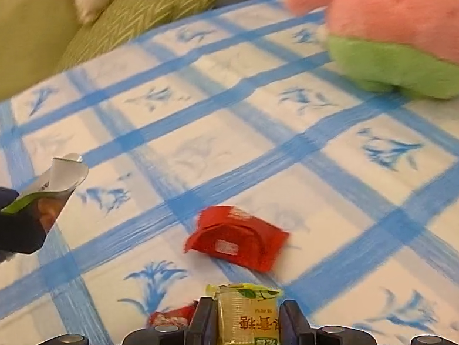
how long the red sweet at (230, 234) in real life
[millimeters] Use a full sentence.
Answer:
Judging from the image, the red sweet at (230, 234) is about 58 mm long.
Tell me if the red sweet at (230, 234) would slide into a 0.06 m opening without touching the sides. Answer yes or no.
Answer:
Yes.
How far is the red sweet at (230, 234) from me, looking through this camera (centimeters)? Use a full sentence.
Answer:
From where the picture was taken, the red sweet at (230, 234) is about 29.0 cm away.
